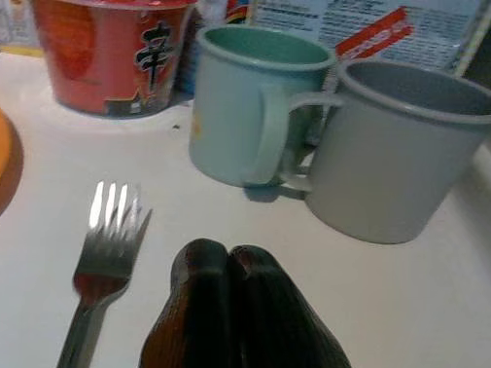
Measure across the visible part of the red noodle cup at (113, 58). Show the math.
Actual size ≈ 10.4 cm
Endpoints: (45, 58), (179, 58)
Size in the image = 179 − 45 = 134 px
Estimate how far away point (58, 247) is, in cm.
19.8
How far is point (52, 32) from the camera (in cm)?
28.5
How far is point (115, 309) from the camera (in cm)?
17.2
